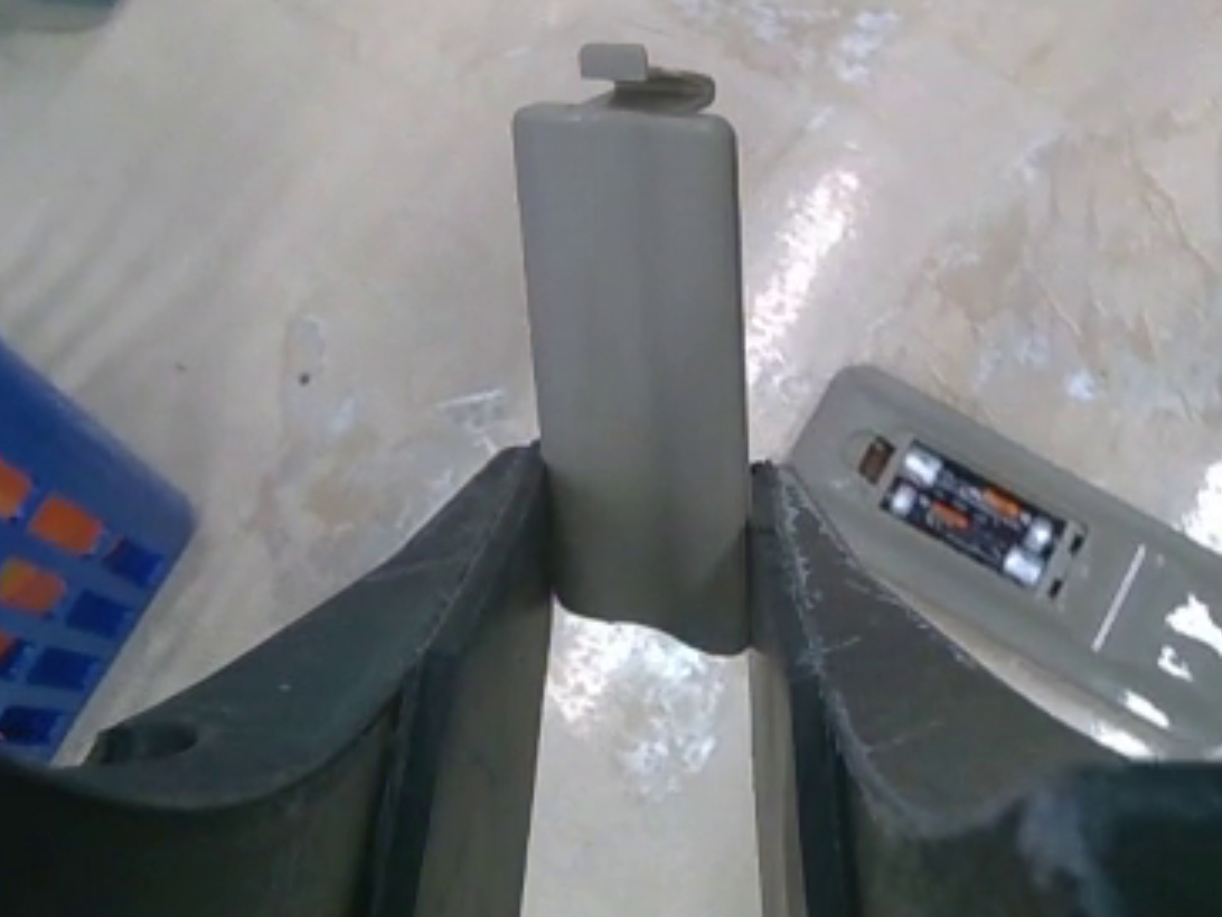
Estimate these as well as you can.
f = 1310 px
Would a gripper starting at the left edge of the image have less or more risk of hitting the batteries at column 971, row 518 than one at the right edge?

Less

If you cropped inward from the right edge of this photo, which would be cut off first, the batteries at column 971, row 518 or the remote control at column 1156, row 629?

The remote control

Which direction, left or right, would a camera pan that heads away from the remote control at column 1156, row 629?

Left

